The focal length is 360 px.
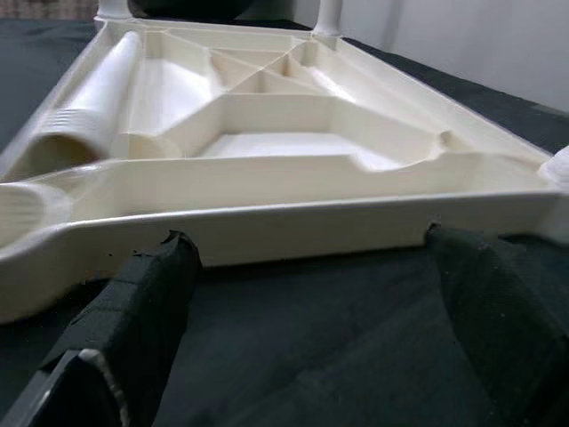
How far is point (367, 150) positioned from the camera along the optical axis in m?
0.289

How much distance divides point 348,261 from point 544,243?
11.8 cm

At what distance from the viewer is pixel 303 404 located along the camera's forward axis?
125 mm

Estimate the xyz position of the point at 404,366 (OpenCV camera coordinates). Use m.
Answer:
(0.045, 0.059, 0.139)

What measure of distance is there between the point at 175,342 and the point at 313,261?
4.22 inches

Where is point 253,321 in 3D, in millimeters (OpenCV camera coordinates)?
(-14, 44, 151)

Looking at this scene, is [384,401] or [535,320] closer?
[535,320]

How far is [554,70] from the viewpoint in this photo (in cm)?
52.9

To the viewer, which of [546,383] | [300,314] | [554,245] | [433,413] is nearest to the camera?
[546,383]

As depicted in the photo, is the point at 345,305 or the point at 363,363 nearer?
the point at 363,363

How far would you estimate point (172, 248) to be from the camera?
8.6cm

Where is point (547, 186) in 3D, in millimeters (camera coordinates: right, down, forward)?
(147, -16, 202)

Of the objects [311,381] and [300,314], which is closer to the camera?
[311,381]

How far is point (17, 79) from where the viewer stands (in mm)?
369

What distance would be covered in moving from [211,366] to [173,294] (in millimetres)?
63

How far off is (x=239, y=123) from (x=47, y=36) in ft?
1.466

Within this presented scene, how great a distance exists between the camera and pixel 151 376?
0.232 ft

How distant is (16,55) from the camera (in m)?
0.444

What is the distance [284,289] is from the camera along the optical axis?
16.6cm

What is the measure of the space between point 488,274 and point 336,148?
222 millimetres

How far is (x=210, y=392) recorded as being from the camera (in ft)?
0.408

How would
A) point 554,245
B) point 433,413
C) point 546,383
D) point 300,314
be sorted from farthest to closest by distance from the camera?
point 554,245 > point 300,314 > point 433,413 > point 546,383
